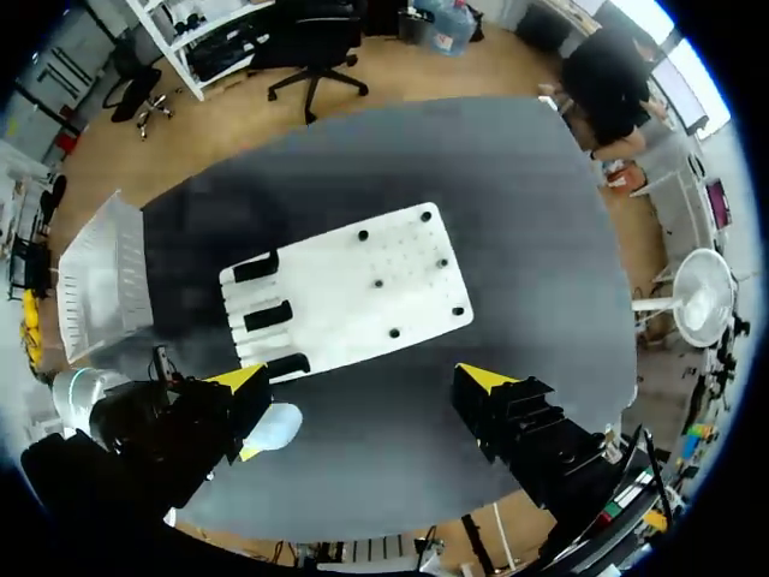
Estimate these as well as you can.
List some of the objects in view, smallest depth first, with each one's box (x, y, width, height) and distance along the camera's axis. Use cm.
1. translucent white plastic object: [244, 403, 59, 48], 13.7 cm
2. white plastic board: [220, 203, 253, 171], 29.6 cm

